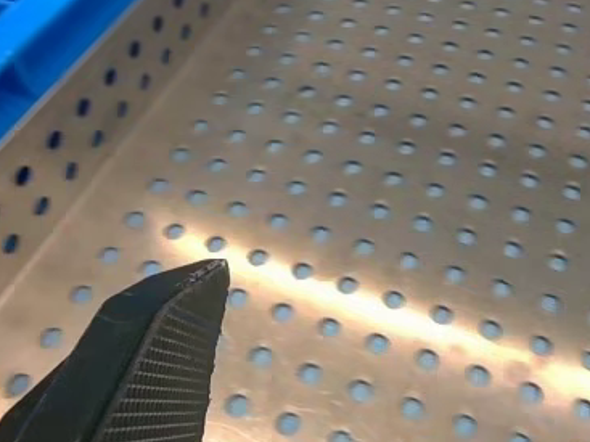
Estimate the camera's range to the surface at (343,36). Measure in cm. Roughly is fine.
29 cm.
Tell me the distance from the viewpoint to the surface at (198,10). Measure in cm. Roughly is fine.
29 cm.
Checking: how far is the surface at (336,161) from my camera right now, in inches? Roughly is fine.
Depth: 10 in.
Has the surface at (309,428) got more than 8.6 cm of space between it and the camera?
yes
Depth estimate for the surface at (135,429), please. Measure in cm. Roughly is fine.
It's about 7 cm away.
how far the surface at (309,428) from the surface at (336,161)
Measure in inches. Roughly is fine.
Around 4 in, point to point.
